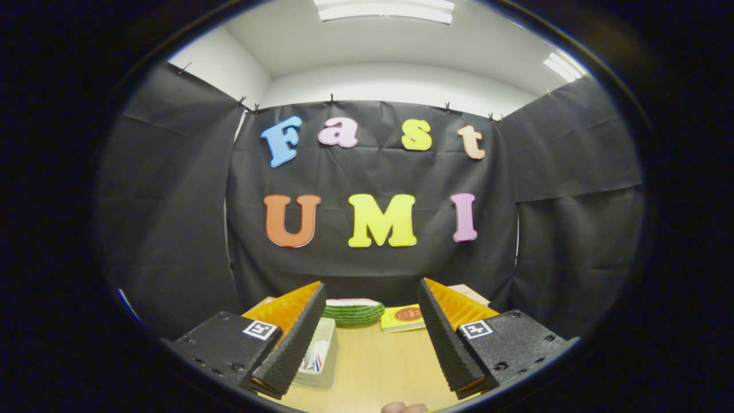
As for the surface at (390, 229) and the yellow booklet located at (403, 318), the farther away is the surface at (390, 229).
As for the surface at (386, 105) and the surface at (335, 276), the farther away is the surface at (386, 105).
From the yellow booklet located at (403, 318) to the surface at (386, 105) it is 1382 millimetres.
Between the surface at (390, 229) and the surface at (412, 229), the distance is 119 millimetres.
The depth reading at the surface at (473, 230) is 962 millimetres.
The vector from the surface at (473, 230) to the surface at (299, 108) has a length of 1446 millimetres.
